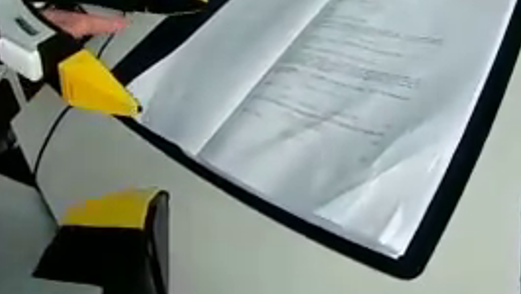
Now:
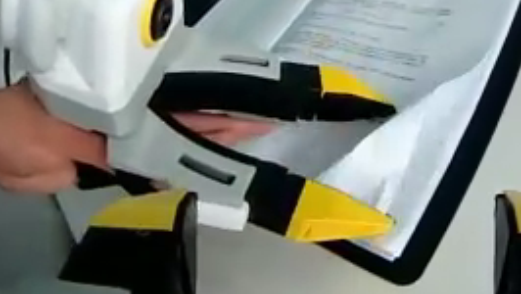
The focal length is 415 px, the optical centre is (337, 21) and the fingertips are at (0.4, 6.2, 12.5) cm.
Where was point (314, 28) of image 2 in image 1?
[312, 50]
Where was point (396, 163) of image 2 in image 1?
[394, 175]
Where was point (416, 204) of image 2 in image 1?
[415, 209]
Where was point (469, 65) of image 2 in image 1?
[459, 90]
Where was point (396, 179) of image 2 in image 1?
[395, 189]
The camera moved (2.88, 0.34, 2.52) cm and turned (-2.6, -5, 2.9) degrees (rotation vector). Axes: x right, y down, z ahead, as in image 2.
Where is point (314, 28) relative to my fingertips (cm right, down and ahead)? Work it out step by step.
Same point in image 1: (312, 50)
Lens distortion: small
With the camera's turn undone = (312, 50) rotated by (2.6, 5, -2.9) degrees = (349, 31)
Disparity in x = 349 − 314 = 35 px
Pixels from centre = 349 − 337 = 12 px
Depth = (focal length × move right − pixels from centre × move ahead) ÷ disparity = (415 × 2.88 − 12 × 2.52) ÷ 35 = (1195.2 − 30.24) ÷ 35 = 1164.96 ÷ 35 = 33.3 cm
Right of the camera = (x − centre x) × depth ÷ focal length = (314 − 337) × 33.3 ÷ 415 = -1.8 cm
Down from the camera = (y − centre y) × depth ÷ focal length = (28 − 21) × 33.3 ÷ 415 = 0.6 cm
Offset = (right, down, depth) − fingertips = (-1.8, 0.6, 33.3) − (0.4, 6.2, 12.5) = (-2.2, -5.6, 20.8) cm
Between the fingers? no
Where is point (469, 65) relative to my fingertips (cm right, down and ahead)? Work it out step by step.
Same point in image 1: (459, 90)
Lens distortion: small
With the camera's turn undone = (459, 90) rotated by (2.6, 5, -2.9) degrees = (502, 65)
Disparity in x = 502 − 469 = 33 px
Pixels from centre = 502 − 337 = 165 px
Depth = (focal length × move right − pixels from centre × move ahead) ÷ disparity = (415 × 2.88 − 165 × 2.52) ÷ 33 = (1195.2 − 415.8) ÷ 33 = 779.4 ÷ 33 = 23.6 cm
Right of the camera ≈ 7.8 cm
Down from the camera ≈ 2.7 cm
Offset = (right, down, depth) − fingertips = (7.8, 2.7, 23.6) − (0.4, 6.2, 12.5) = (7.4, -3.5, 11.1) cm
Between the fingers? no
